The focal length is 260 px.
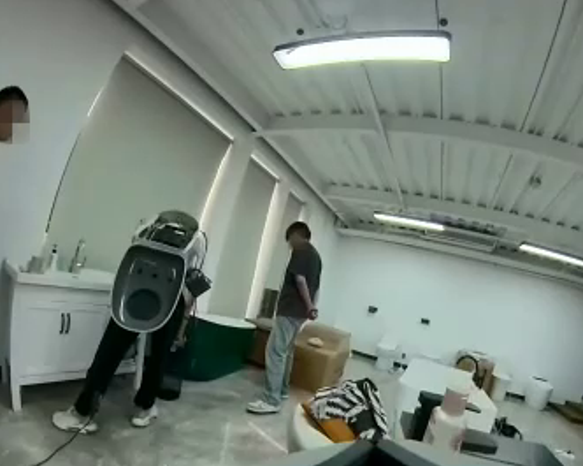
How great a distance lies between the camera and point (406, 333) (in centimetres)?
414.7

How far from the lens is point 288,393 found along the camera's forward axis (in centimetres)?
238.8

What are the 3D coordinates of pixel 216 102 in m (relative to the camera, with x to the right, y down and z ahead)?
(-0.847, -1.433, 3.028)

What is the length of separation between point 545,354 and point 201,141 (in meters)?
5.975

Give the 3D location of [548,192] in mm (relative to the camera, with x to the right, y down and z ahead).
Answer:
(2916, -716, 2287)

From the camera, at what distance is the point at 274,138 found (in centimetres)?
352.8

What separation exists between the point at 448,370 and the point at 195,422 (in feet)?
8.148

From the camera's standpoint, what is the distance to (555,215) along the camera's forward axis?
255.3 centimetres

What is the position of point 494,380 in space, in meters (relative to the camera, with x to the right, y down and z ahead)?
(3.312, 2.331, 3.044)

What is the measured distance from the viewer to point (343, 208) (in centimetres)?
506.3

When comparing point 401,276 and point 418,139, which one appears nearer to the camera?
point 418,139

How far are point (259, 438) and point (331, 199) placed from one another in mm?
4065

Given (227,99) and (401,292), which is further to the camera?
(401,292)

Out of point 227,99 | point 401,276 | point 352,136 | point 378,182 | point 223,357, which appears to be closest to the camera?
point 223,357

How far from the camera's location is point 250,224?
3.835 meters

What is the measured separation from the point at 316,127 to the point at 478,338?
4.095m

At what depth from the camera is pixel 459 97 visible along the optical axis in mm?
1952

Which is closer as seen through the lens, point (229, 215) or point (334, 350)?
point (334, 350)

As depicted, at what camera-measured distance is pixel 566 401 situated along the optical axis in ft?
7.590

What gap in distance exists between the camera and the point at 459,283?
3.969m

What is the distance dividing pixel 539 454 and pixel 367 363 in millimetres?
4251

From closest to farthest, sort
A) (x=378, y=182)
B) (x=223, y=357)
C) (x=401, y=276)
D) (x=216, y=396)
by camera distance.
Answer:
(x=216, y=396) → (x=223, y=357) → (x=378, y=182) → (x=401, y=276)

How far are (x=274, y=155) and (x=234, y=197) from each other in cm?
98.2
